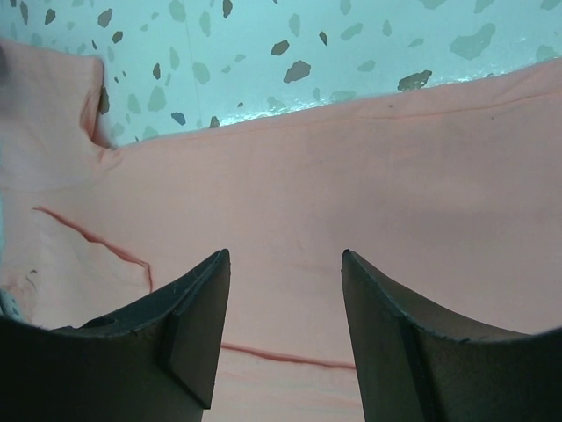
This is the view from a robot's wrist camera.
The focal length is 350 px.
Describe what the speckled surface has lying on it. A piece of pink fabric is lying on the speckled surface.
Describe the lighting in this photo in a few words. dim and soft, with some glare on the speckled surface
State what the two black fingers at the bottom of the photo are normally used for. gripping and picking things up
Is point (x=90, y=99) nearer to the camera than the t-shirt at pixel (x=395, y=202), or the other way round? The t-shirt at pixel (x=395, y=202)
